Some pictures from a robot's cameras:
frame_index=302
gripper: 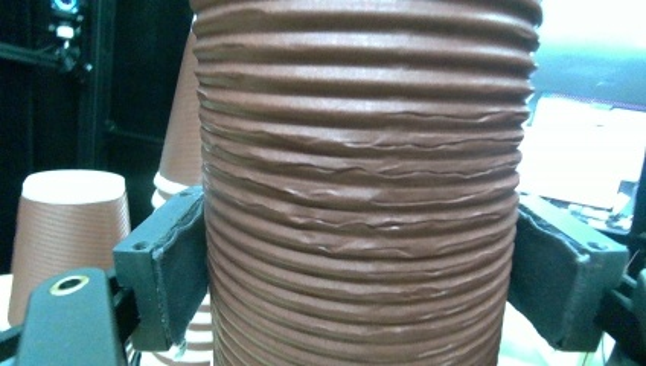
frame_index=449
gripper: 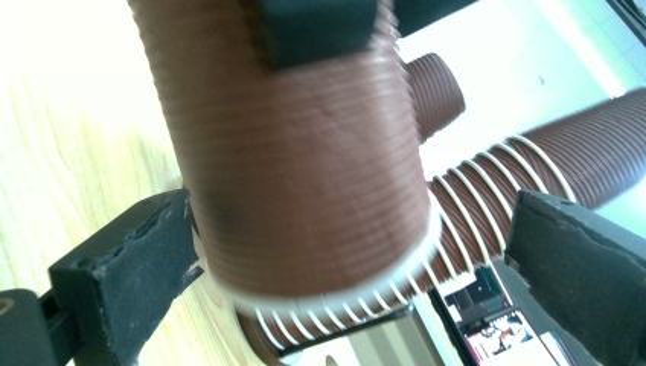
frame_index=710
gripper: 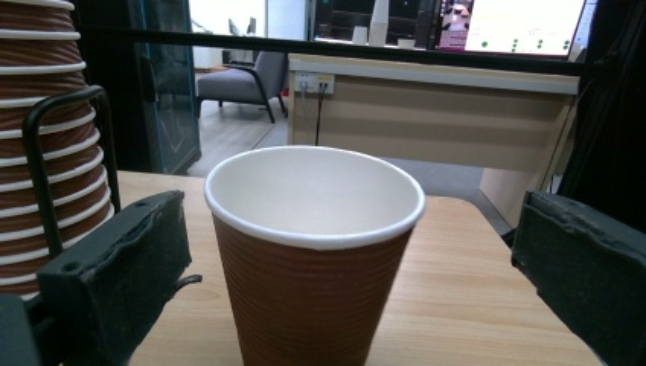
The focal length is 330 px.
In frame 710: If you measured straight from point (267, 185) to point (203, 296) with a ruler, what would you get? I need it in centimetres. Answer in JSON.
{"result_cm": 10.9}
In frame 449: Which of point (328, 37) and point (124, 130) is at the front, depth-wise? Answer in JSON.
{"result": "point (328, 37)"}
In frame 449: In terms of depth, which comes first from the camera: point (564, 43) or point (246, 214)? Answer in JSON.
{"result": "point (246, 214)"}
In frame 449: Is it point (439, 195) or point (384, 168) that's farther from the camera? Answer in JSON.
{"result": "point (439, 195)"}
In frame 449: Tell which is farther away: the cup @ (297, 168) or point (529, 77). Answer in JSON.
{"result": "point (529, 77)"}
